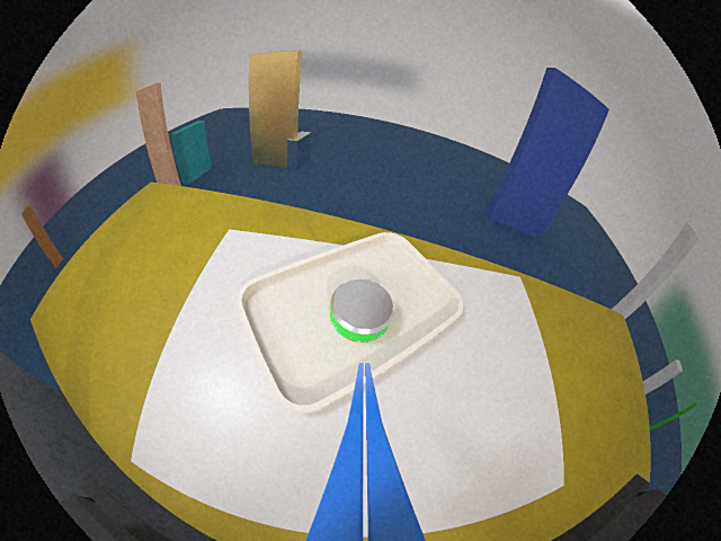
How far into the scene is the tray at (311, 334), counting from the camera in centimetres? 29.9 cm
Can you estimate how far the can at (362, 310) is from the tray at (311, 334) in centimetres? 7.5 cm
Taking depth into account, what's the distance between point (401, 334) and point (288, 246) in centimetres? 24.0 cm
Guess how far the can at (362, 310) is from the lens. In centimetres, please. 29.3 cm
What's the 3D distance point (154, 272) to point (536, 230) in centimetres? 262.7 cm
